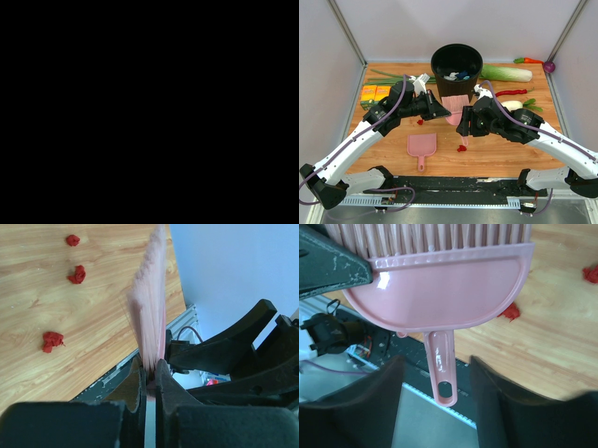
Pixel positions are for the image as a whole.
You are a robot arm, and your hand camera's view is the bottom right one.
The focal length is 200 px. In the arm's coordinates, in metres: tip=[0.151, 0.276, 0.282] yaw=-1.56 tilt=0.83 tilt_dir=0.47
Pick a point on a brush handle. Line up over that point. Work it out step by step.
Brush handle: at (442, 368)
Spot straight below the gripper: (431, 357)
Error right in the picture ≈ 0.005 m
Error up in the picture ≈ -0.011 m
Picture right, in the arm's axes = (cos(yaw), sin(yaw)) = (cos(-1.56), sin(-1.56)) = (0.011, -1.000)
Picture up, in the arm's axes = (-sin(yaw), cos(yaw)) = (1.000, 0.011)
Move = error right · picture right + error up · picture up = 0.005 · (0.011, -1.000) + (-0.011) · (1.000, 0.011) = (-0.011, -0.005) m
Goal = tip + move = (0.151, 0.276) + (-0.011, -0.005) = (0.140, 0.271) m
Length of the move = √((-0.011)² + (-0.005)²) = 0.012 m
Lined up before the move (within 0.02 m)? 0.012 < 0.02, so yes
